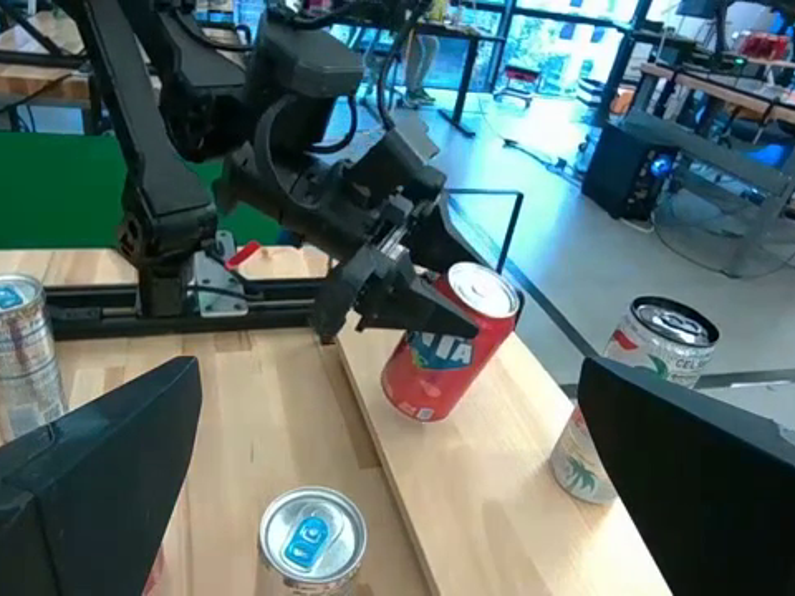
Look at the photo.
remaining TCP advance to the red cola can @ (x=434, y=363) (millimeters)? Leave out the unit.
249
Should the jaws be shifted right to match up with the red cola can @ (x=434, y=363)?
yes
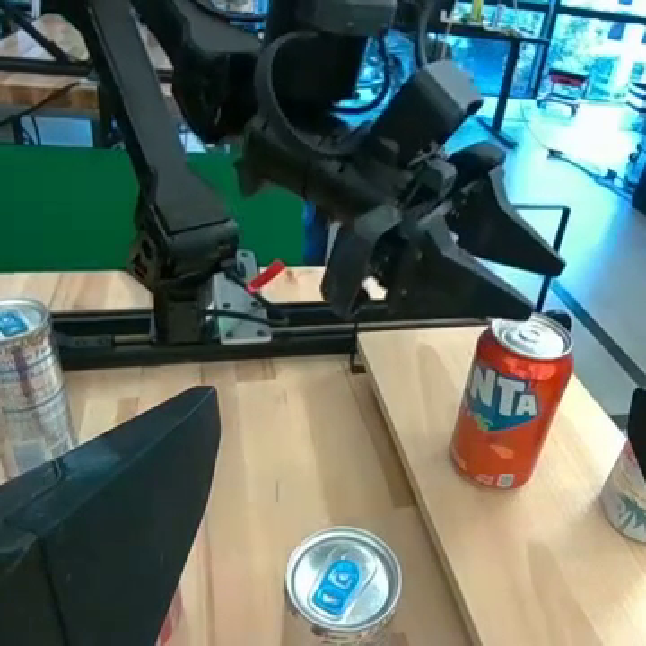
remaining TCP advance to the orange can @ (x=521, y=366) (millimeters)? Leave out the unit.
244
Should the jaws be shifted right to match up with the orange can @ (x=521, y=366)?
yes
